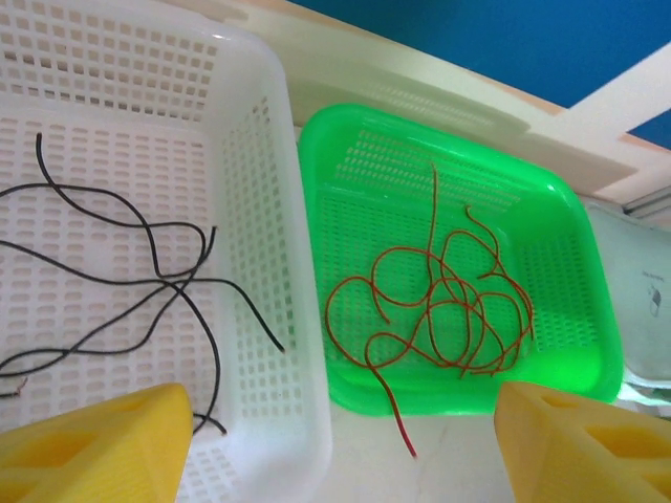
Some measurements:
Input: Would a gripper nudging the white basket at (x=157, y=104) straight to the image's vertical midline push it left or right?
Output: right
Input: With 12 o'clock as straight ahead, which is closer to the direction of the white basket at (x=157, y=104) for a viewer in front of the camera looking back at it: 3 o'clock or 9 o'clock?
Output: 3 o'clock
